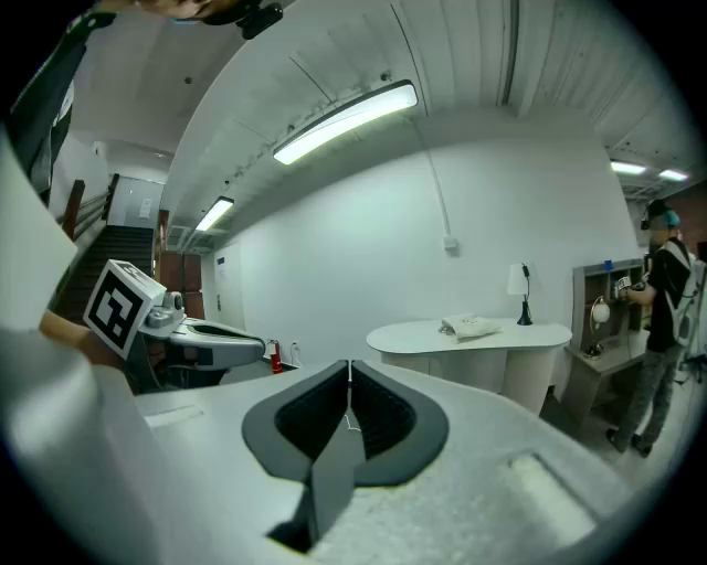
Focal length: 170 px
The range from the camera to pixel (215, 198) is 2.0m.
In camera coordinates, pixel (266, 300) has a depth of 2.2m.
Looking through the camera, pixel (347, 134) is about 1.4m away.
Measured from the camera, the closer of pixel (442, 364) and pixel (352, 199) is pixel (442, 364).
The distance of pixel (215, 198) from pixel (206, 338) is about 3.0m.
